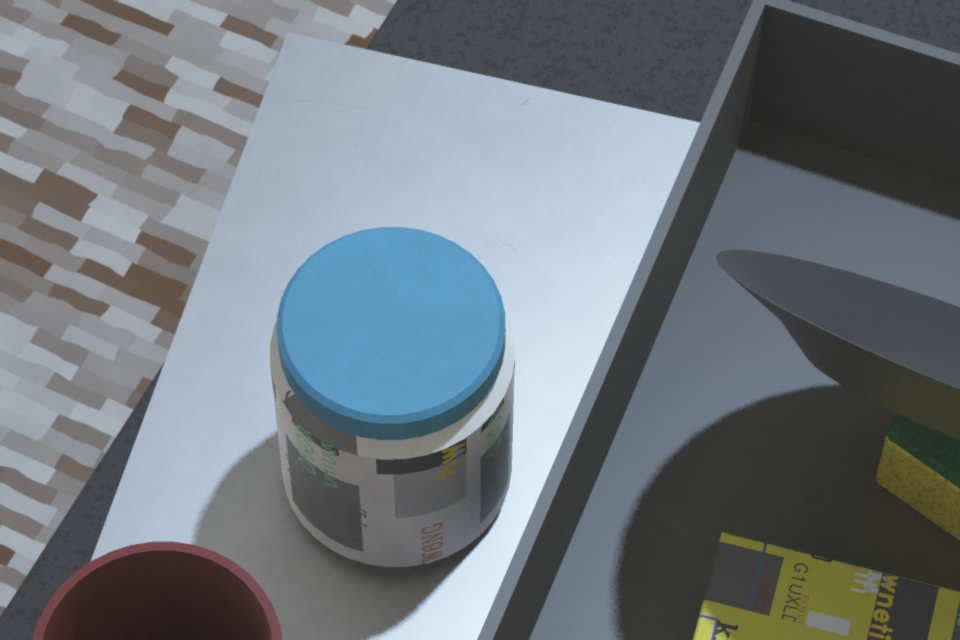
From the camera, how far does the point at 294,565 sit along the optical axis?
1.03 meters

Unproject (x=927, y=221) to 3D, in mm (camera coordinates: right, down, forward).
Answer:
(166, -36, 1102)

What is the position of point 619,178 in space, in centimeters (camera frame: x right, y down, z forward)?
(5.2, -5.3, 111.5)

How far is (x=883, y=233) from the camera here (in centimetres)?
109.9

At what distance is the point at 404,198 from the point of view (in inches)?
43.68

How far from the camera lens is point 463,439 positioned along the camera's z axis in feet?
3.15

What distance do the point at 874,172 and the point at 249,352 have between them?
0.24m

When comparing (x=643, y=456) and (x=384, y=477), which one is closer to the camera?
(x=384, y=477)

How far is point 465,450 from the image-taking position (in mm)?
969

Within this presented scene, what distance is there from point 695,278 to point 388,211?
0.12 meters

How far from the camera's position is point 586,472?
101.5 centimetres

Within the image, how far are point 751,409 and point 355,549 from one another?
153 mm

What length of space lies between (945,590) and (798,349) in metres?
0.14

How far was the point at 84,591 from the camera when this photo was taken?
2.989 feet

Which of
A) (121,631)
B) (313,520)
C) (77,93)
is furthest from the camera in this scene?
(77,93)

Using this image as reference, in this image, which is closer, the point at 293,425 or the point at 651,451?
the point at 293,425

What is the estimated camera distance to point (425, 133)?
3.690 ft
